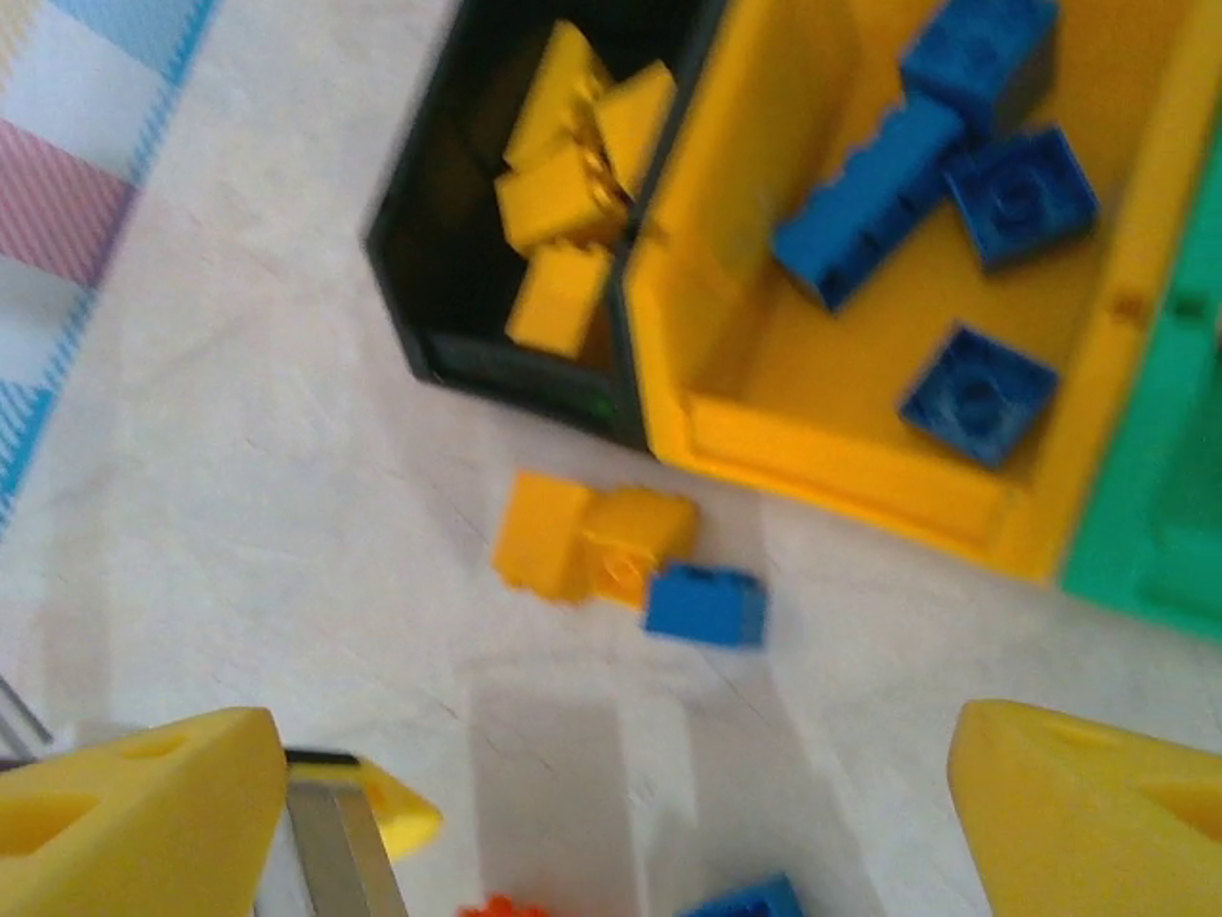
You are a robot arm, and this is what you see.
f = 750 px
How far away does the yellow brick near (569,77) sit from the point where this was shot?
30.3 cm

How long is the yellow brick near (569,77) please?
5.1 cm

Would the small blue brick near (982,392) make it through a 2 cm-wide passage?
no

